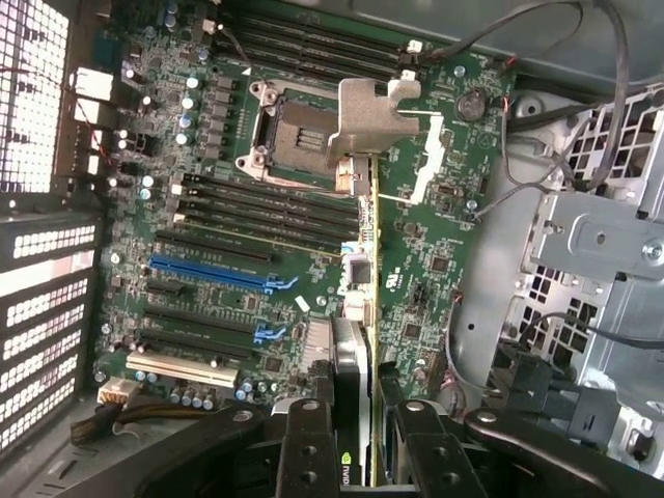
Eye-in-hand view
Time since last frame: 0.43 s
How far is pixel (586, 296) away from the green motherboard at pixel (437, 259), in m?
0.106 metres.
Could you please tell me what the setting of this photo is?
Inside an open desktop computer case
From where this photo was taken, how far away is pixel (481, 465), in m?
0.096 metres.
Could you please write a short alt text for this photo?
A robot gripper holds an expansion card above a green motherboard inside an open computer case.
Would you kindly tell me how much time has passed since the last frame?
0.43 s
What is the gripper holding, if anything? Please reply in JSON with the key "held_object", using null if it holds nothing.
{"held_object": "expansion card with a metal bracket"}
Assess if pixel (586, 296) is at a larger distance from the camera than the green motherboard at pixel (437, 259). Return a boolean.
False
